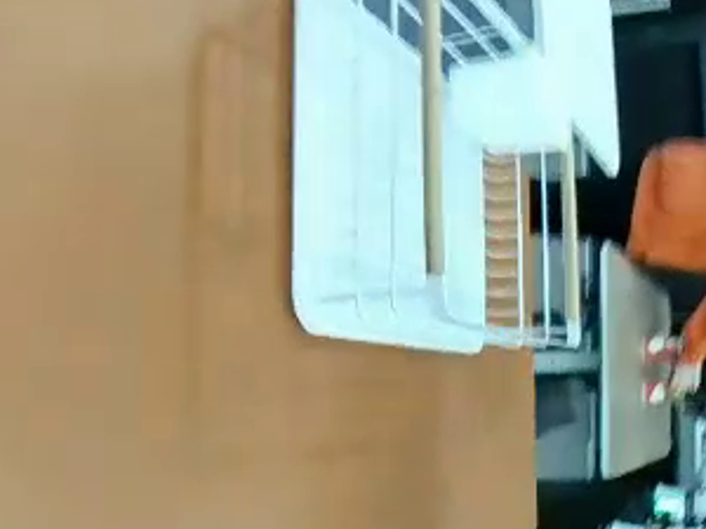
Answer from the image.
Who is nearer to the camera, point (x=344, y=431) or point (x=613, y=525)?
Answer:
point (x=344, y=431)
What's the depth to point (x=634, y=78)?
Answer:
5393 millimeters
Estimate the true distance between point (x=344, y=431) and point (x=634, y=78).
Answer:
5201 millimeters
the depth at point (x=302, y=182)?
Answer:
704 millimeters
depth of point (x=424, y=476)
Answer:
880 millimeters
